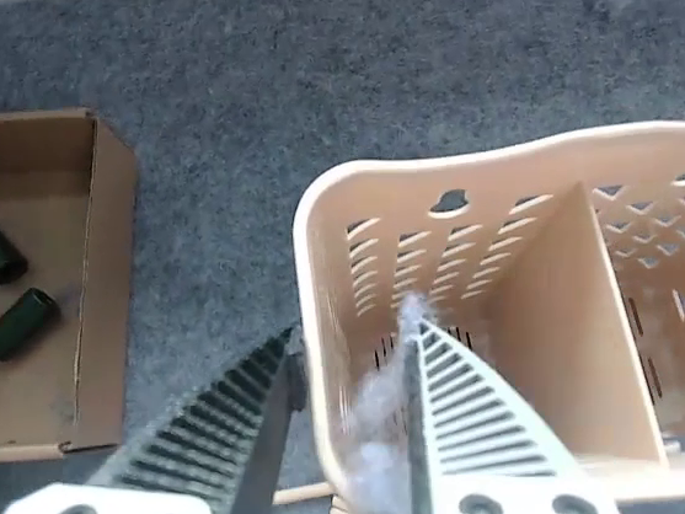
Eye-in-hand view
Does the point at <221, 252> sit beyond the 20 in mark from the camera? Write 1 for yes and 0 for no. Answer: 0
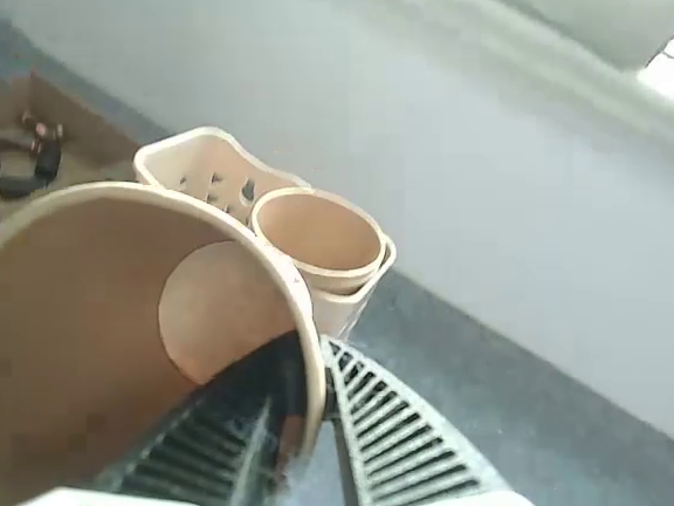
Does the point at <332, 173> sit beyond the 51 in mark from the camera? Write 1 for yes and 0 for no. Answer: 0
